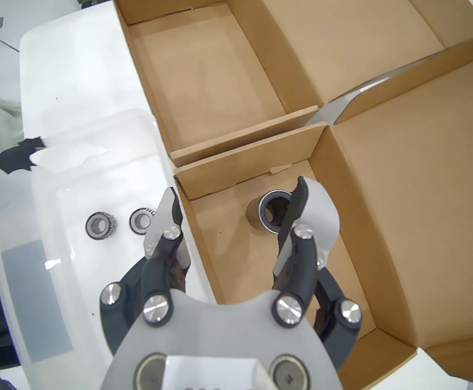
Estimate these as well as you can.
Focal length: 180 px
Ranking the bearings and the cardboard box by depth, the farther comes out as the bearings.
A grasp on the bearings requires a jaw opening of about 39 millimeters.
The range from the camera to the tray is 182 millimeters.
